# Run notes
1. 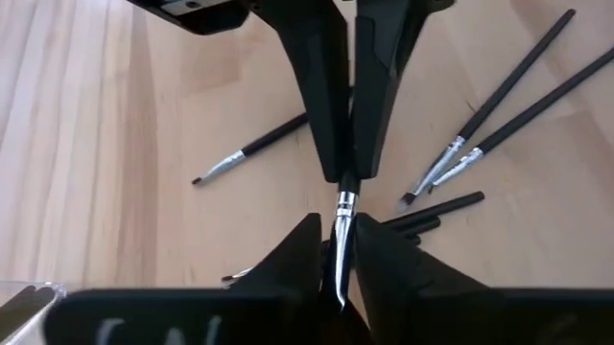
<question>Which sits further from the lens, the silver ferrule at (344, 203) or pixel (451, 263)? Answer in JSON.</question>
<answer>{"answer": "pixel (451, 263)"}</answer>
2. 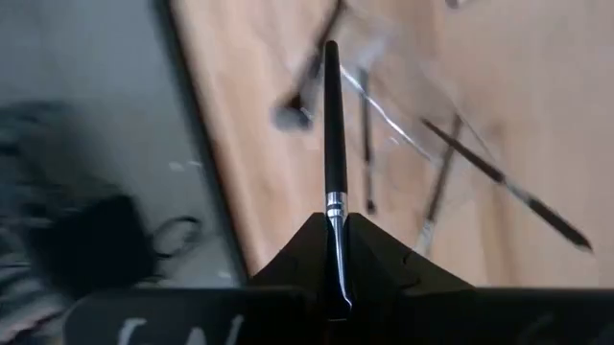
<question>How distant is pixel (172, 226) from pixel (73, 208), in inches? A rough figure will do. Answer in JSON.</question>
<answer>{"answer_in": 46}</answer>
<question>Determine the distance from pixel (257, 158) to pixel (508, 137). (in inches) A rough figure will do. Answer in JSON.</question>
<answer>{"answer_in": 10}</answer>
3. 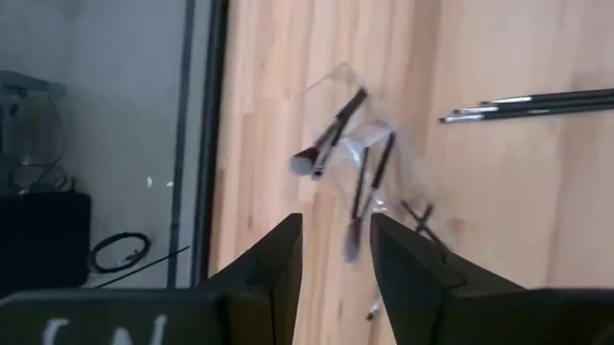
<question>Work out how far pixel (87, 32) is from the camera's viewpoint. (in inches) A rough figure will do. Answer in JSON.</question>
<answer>{"answer_in": 81}</answer>
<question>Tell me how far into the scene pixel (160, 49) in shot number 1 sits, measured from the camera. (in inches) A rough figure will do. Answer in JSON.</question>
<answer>{"answer_in": 10}</answer>
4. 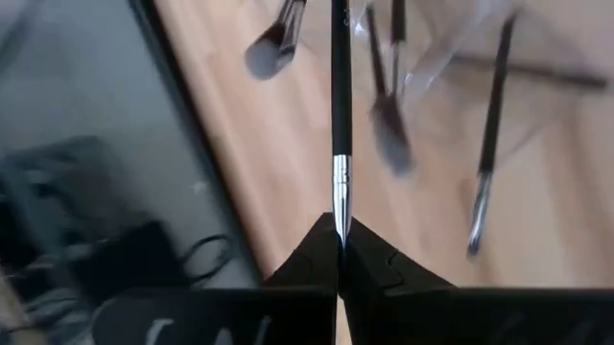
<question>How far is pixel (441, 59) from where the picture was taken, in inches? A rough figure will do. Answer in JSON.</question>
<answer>{"answer_in": 8}</answer>
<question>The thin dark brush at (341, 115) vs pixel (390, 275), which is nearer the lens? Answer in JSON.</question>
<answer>{"answer": "pixel (390, 275)"}</answer>
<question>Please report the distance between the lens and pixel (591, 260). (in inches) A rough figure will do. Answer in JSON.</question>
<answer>{"answer_in": 8}</answer>
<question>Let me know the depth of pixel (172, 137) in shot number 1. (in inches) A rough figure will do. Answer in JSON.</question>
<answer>{"answer_in": 8}</answer>
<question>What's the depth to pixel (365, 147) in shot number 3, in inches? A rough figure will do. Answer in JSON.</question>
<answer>{"answer_in": 13}</answer>
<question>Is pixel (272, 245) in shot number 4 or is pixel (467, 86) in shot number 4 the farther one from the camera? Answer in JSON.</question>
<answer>{"answer": "pixel (272, 245) in shot number 4"}</answer>
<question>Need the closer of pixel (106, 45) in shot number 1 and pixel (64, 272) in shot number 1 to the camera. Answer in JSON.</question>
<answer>{"answer": "pixel (64, 272) in shot number 1"}</answer>
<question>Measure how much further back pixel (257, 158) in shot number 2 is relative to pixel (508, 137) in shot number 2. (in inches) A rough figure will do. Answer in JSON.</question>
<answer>{"answer_in": 5}</answer>
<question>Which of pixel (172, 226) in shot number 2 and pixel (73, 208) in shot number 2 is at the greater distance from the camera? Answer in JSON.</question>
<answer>{"answer": "pixel (73, 208) in shot number 2"}</answer>
